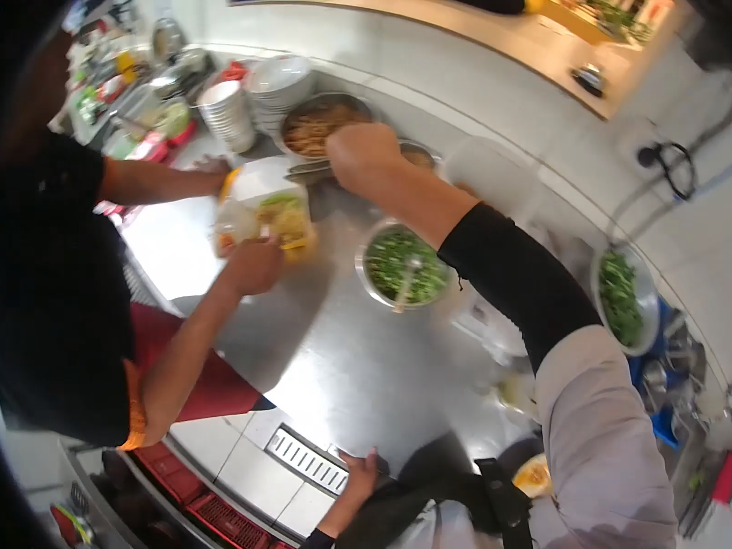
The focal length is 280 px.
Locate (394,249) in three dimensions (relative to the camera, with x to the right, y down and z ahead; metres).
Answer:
(0.054, -0.048, 0.544)

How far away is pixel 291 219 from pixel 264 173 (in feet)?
0.495

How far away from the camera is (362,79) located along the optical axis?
51.9cm

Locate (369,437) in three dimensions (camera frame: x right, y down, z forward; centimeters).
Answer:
(0.0, 30.3, 46.2)

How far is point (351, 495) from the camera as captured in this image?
371mm

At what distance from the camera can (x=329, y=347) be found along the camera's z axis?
0.516 metres

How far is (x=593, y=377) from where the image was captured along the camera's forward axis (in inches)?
5.80

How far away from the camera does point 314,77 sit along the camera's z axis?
1.735 feet

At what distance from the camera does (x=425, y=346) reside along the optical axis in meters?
0.518

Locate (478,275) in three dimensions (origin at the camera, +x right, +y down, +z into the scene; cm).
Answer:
(10.7, 0.0, 25.2)

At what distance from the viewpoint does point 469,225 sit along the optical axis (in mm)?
249

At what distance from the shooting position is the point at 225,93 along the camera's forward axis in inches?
18.80

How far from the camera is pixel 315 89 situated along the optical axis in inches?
22.19

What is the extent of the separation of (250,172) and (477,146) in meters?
0.492

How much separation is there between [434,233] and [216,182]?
0.567 metres

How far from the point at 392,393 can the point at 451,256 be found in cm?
33.0
